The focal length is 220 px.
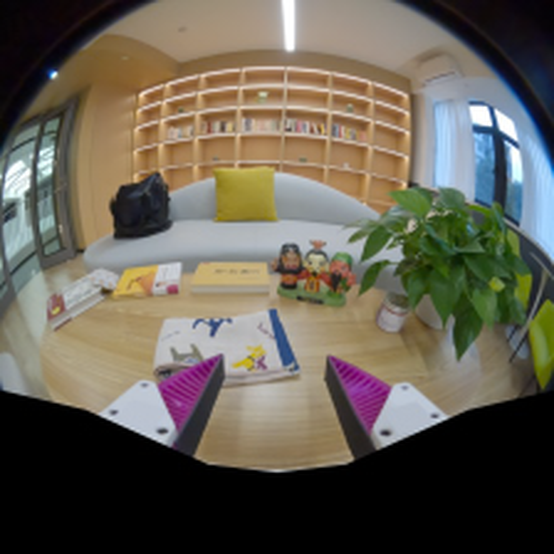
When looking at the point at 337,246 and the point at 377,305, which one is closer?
the point at 377,305

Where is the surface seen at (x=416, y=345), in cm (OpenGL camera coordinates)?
(31.0, -15.3, -38.9)

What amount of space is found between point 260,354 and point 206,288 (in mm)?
251

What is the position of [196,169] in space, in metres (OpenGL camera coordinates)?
(-1.052, 1.393, -2.436)

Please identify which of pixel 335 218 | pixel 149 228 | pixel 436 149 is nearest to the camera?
pixel 149 228

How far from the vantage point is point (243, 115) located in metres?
2.19

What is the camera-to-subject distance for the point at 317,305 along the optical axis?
513 millimetres

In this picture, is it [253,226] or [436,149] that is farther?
[436,149]

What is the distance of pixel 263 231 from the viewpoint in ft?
3.87

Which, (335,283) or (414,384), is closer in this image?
(414,384)

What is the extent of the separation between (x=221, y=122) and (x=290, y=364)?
2.99 metres

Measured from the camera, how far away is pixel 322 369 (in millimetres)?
344

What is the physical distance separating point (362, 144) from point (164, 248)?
262.9cm

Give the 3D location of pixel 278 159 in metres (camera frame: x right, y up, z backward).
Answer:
(0.012, 1.515, -2.525)

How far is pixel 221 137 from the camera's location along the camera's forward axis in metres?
2.33

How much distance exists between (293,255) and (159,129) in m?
2.94

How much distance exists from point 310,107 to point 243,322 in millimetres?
2711

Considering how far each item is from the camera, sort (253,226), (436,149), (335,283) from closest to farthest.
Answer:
(335,283) < (253,226) < (436,149)

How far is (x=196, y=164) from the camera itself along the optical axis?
2401mm

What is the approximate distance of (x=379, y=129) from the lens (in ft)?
7.35

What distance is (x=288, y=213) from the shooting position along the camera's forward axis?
1.44m

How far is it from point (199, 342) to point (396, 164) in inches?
130.10

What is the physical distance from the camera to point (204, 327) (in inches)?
15.09
